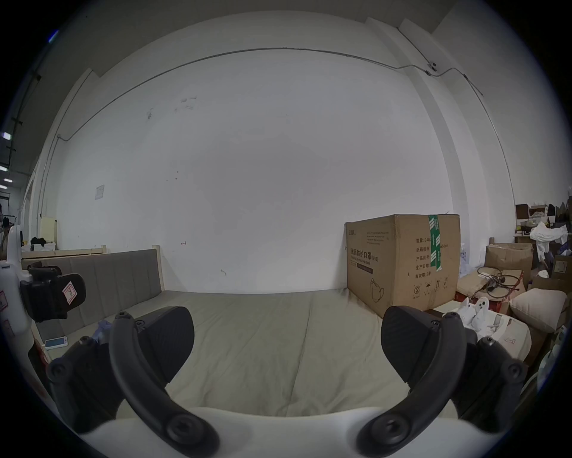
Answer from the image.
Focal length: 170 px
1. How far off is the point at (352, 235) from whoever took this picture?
Roughly 1.11 m
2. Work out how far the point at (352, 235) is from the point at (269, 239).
Roughly 0.59 m
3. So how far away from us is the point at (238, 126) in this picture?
Roughly 1.24 m
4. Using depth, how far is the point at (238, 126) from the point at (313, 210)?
Roughly 0.96 m
